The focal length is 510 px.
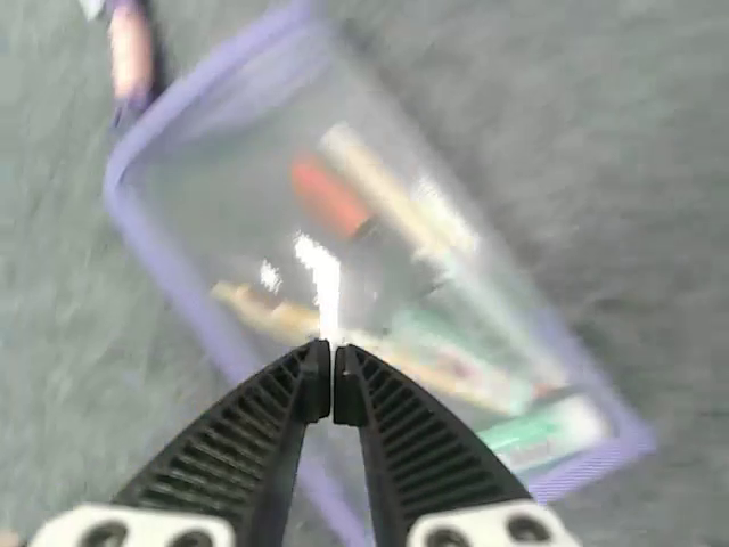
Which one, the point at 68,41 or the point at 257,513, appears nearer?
the point at 257,513

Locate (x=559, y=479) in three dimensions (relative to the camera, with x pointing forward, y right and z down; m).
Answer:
(0.210, 0.075, 0.083)

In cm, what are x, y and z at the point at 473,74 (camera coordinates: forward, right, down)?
(22.8, 4.3, -8.8)

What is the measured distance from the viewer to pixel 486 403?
0.22m

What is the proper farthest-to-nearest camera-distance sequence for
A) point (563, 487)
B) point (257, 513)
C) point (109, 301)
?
point (109, 301) > point (563, 487) > point (257, 513)

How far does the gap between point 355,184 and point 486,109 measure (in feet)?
0.22

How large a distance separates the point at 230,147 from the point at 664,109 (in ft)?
0.62

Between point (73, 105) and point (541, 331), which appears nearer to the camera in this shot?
point (541, 331)

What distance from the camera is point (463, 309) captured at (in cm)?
21.9

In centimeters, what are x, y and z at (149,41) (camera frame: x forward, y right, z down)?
(24.8, -10.8, -11.2)

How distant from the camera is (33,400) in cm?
24.0

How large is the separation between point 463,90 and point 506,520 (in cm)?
19.3

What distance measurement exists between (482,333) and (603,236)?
0.06 metres

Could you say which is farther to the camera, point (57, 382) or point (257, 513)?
point (57, 382)

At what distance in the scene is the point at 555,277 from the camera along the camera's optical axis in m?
0.22

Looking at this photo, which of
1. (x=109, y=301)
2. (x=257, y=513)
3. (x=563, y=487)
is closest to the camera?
(x=257, y=513)

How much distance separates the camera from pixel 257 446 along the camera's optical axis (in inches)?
3.75

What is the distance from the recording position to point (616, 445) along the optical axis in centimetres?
20.8

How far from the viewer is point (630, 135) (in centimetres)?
21.7

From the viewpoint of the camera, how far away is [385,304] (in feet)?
0.73

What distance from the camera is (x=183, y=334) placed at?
0.766 ft

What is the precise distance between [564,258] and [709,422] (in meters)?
0.09

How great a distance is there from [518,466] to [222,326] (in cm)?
14.1
